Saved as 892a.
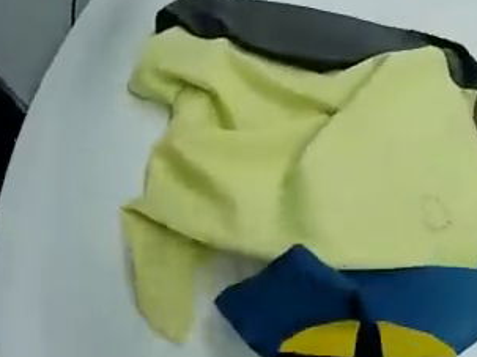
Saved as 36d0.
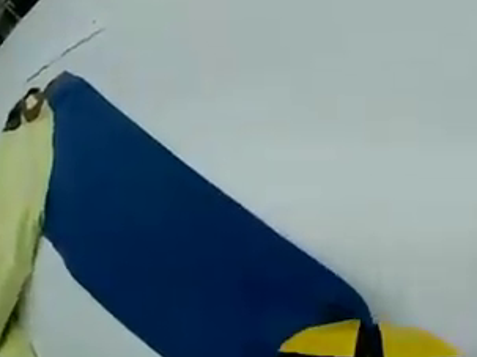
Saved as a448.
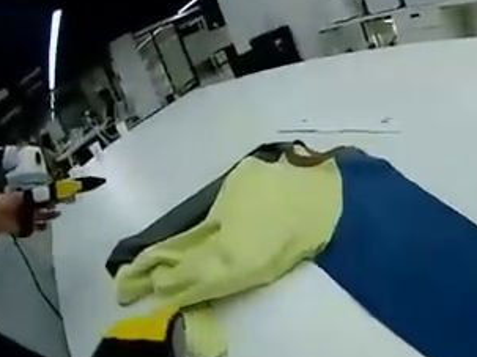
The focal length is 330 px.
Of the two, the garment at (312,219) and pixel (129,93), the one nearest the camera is the garment at (312,219).
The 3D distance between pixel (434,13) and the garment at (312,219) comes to 2169 millimetres.
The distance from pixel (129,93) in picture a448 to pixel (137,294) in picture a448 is 5975 millimetres.
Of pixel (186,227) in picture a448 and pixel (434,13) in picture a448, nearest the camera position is pixel (186,227) in picture a448.
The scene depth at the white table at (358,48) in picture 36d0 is 182 millimetres.
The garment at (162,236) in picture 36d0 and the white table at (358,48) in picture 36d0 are 162 millimetres apart.
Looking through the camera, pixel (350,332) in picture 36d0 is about 96 millimetres away.
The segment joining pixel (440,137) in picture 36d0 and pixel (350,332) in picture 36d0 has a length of 104 millimetres.
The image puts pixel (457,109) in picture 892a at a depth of 258 millimetres.
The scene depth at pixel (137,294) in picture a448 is 412 millimetres.
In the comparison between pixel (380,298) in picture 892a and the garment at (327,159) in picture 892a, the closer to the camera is pixel (380,298) in picture 892a.
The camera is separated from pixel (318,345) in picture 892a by 87 millimetres.
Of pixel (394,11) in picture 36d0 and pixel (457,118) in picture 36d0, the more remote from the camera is pixel (394,11) in picture 36d0.
